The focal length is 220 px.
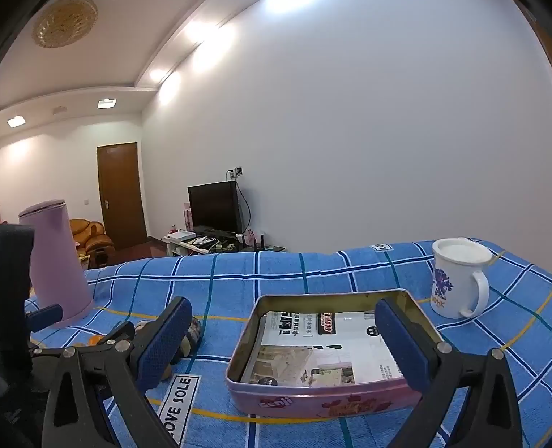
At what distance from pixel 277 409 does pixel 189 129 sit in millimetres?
2768

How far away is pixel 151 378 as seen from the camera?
0.059 meters

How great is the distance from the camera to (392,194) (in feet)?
3.668

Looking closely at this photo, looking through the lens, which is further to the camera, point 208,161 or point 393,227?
point 208,161

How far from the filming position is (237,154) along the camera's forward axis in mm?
1872

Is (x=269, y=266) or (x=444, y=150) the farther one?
(x=444, y=150)

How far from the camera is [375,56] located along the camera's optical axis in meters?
0.950

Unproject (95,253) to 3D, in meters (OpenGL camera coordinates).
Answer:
(-2.621, -0.388, -2.401)

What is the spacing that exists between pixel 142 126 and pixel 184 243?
10.647 ft

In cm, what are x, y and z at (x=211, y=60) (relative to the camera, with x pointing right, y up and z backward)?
(-73.3, 184.3, -190.8)

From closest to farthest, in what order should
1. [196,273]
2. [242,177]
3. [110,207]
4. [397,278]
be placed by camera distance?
[397,278]
[196,273]
[242,177]
[110,207]

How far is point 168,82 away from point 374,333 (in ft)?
12.505

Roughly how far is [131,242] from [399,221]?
4476 mm

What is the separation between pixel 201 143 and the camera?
2220 millimetres

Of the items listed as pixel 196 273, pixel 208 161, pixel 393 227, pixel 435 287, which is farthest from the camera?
pixel 208 161

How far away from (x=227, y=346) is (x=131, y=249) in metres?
4.301

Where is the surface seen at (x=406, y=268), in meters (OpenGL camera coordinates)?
(0.225, -0.075, -0.332)

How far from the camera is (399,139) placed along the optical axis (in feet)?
3.346

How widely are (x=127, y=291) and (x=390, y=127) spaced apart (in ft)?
4.368

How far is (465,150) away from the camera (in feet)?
2.557

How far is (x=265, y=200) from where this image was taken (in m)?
1.751

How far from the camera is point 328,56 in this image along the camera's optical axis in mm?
1144
